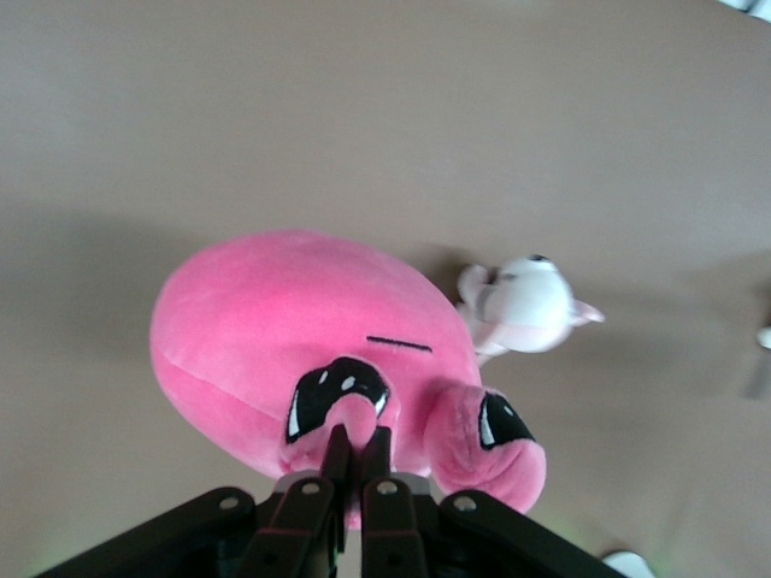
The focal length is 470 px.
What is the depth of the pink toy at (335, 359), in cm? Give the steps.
Actual size ≈ 15.4 cm
Edge pixels: (151, 334), (479, 380)
Apparent size = √((479 - 151)² + (380 - 334)²) = 331 px
Depth = focal length · actual size / apparent size = 470 · 15.4 / 331 = 21.9 cm
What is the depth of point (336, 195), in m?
0.57
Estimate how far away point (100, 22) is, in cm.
46.2
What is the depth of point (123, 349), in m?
0.55
